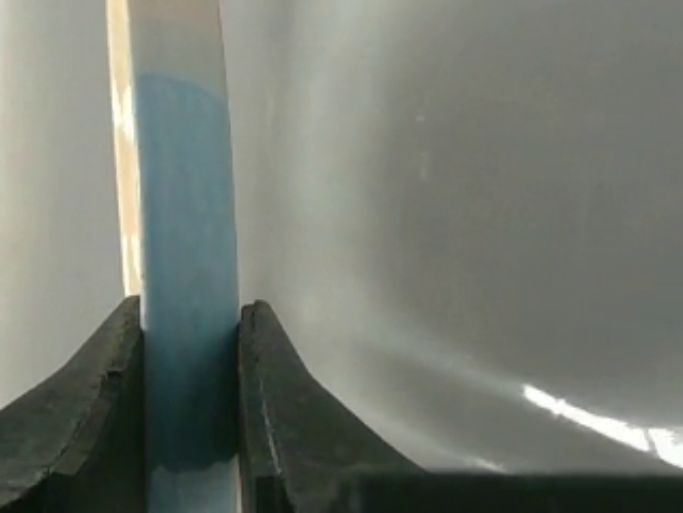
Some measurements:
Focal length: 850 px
depth margin the surface at (324, 184) over the bin wall located at (554, 89) (centimetres): 8.5
3D dist the surface at (177, 272) to the plate located at (177, 218) (centimetres): 0.8
the surface at (76, 119) range from camera (centimetres): 33.5
the plate located at (177, 218) z distance from camera (centimetres): 12.5
the surface at (110, 289) depth (from camera) (centimetres): 35.5
